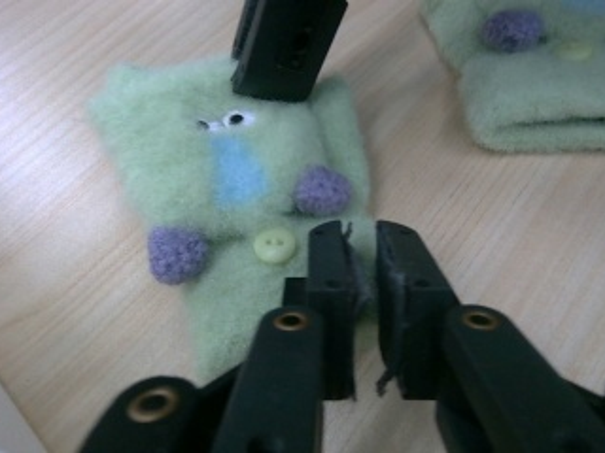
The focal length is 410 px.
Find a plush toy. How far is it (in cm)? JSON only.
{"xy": [242, 167], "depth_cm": 12.1}
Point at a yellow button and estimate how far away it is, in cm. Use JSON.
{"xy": [275, 240], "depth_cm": 9.6}
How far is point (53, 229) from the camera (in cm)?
14.6
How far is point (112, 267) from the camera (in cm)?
13.5
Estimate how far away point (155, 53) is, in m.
0.185
